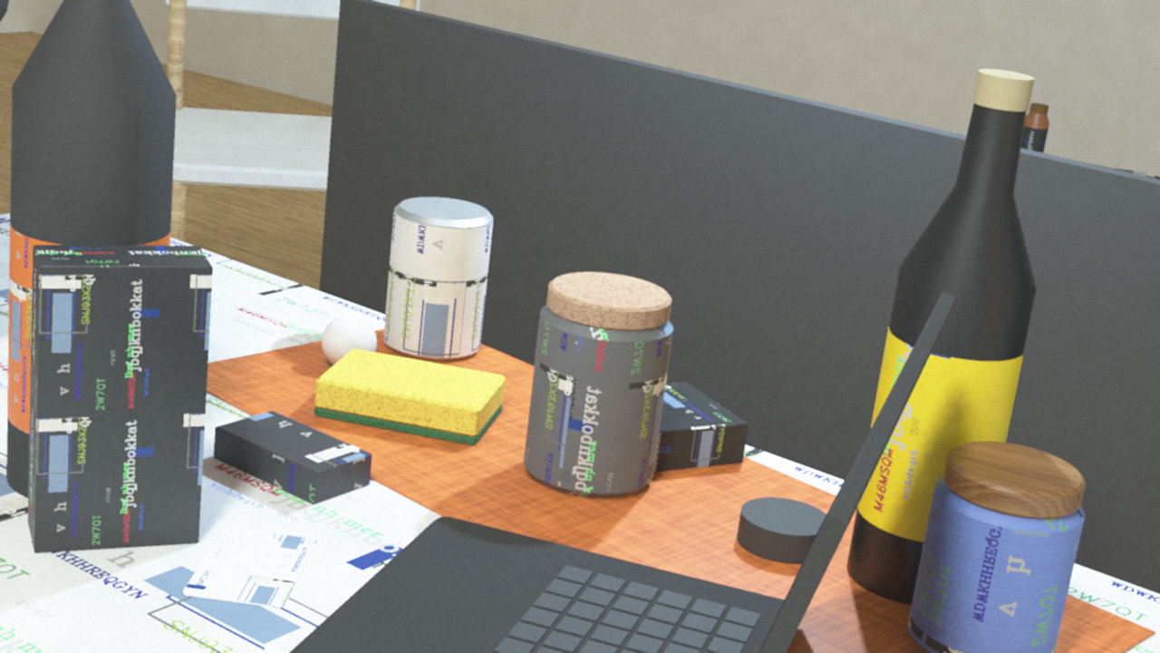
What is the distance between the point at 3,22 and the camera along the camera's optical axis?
6103 millimetres

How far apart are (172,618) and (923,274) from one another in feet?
1.437

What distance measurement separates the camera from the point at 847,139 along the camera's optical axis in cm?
149.5

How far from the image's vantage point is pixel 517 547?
97.1cm

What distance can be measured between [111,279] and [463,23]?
2.957ft

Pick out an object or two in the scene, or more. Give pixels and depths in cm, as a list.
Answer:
- bottle (967, 347): 93.8 cm
- sponge (410, 396): 114.0 cm

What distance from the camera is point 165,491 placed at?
3.089 feet

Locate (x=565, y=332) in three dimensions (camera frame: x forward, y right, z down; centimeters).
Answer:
(105.0, -0.9, 0.4)

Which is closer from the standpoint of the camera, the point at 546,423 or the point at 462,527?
the point at 462,527

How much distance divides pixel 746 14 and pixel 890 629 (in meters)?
3.804

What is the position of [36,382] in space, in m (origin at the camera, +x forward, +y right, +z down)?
(0.900, -0.284, 0.029)

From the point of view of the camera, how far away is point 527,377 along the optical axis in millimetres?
1280

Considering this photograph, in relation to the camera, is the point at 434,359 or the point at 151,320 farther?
the point at 434,359

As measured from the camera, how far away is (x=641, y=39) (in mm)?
4793

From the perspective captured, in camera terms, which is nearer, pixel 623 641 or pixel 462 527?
pixel 623 641

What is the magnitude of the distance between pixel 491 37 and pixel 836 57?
292.6 centimetres

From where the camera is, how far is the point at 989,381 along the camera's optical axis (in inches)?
37.24

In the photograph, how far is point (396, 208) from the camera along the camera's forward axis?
128.2 centimetres
